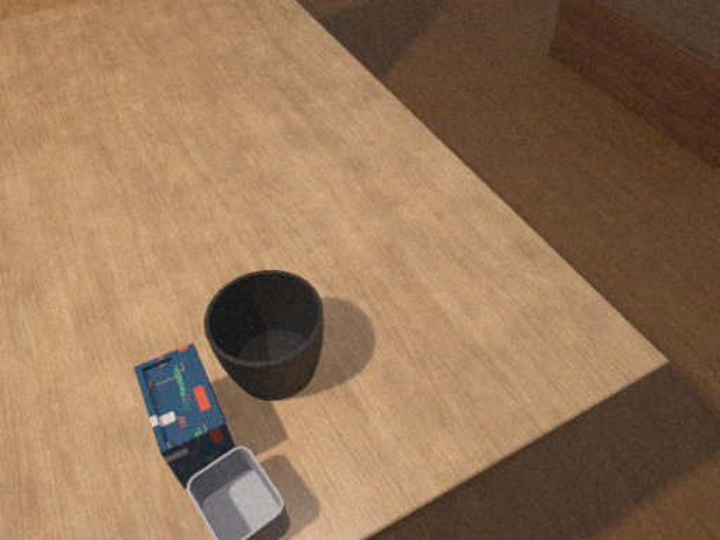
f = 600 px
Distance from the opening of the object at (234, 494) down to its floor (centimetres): 4.4 cm
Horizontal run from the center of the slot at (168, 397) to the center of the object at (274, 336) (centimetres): 10.3 cm
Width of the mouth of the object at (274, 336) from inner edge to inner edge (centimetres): 9.5 cm
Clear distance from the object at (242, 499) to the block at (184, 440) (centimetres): 0.7 cm
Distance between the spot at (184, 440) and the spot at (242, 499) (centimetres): 8.4 cm
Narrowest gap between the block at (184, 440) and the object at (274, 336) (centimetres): 1.2 cm
